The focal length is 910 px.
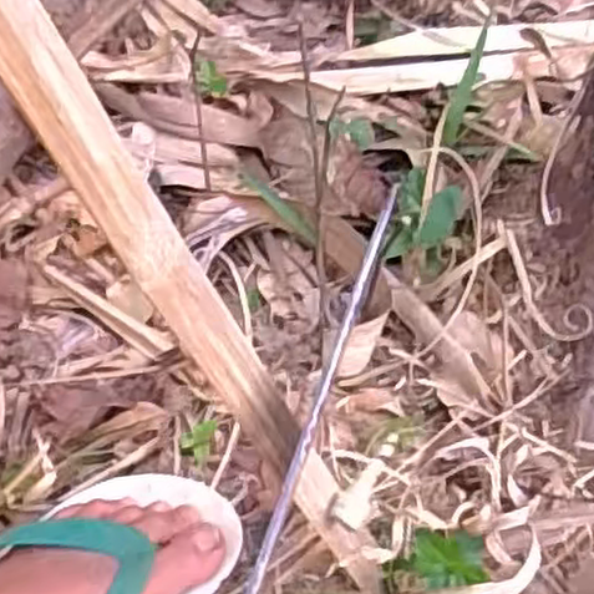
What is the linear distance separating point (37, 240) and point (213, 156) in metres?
0.16

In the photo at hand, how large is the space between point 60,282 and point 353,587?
0.30 metres

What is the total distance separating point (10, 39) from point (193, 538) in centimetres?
36.0

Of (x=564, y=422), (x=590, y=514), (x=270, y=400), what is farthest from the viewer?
(x=564, y=422)

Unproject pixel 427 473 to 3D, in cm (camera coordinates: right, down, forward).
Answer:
(8.2, 11.0, 57.9)

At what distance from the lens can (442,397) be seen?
59.3 centimetres

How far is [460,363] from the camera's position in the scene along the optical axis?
1.948 ft

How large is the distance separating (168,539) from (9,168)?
0.35 m

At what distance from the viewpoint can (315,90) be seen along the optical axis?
0.75 metres

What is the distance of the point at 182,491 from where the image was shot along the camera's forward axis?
56.6 cm

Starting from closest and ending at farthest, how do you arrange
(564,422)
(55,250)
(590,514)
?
(590,514) → (564,422) → (55,250)

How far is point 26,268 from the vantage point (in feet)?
2.23

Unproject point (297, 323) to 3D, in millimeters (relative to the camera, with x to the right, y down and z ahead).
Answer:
(0, 18, 653)

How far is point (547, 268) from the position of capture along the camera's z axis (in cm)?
63.4

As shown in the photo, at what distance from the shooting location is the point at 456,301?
0.64 m

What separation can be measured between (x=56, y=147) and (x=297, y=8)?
25.72 inches

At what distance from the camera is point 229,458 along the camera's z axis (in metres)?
0.60

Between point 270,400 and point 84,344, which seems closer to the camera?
point 270,400

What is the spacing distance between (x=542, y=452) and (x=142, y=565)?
0.822 feet

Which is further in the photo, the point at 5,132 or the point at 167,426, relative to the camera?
the point at 5,132

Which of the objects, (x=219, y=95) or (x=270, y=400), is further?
(x=219, y=95)

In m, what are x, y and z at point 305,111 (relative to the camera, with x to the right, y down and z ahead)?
(0.007, -0.158, 0.766)

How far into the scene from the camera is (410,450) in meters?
0.59
